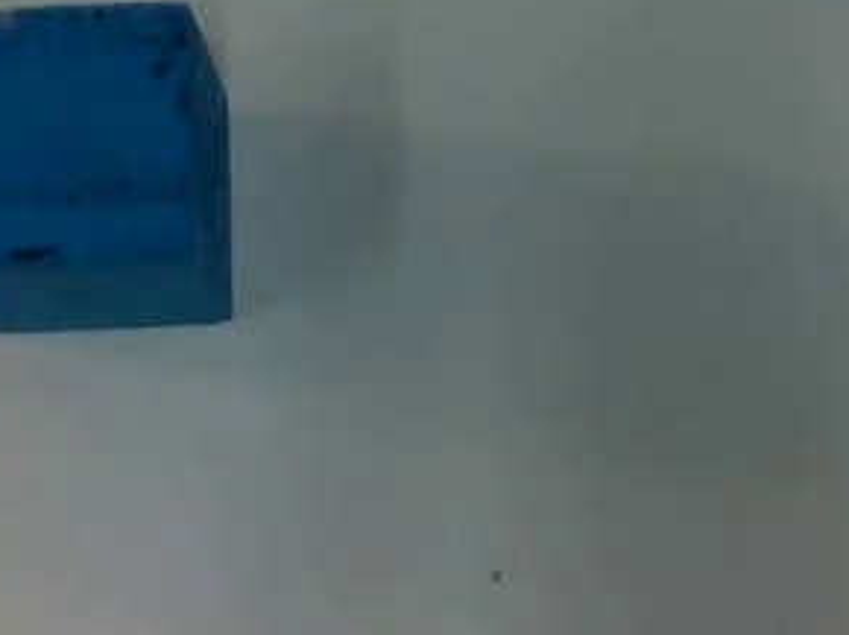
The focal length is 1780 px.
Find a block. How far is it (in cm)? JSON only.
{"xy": [74, 162], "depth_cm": 32.5}
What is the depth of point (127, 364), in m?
0.366
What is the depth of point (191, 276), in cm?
33.4
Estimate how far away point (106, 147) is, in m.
0.326
